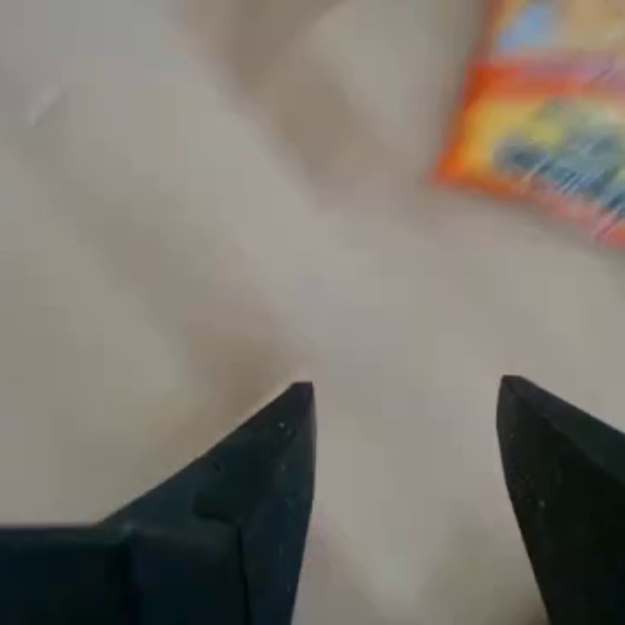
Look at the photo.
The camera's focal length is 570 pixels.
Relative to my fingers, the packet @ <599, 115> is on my right.
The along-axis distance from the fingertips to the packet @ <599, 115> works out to 17.9 centimetres.
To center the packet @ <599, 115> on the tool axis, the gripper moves 10.2 centimetres to the right and 5.0 centimetres up.
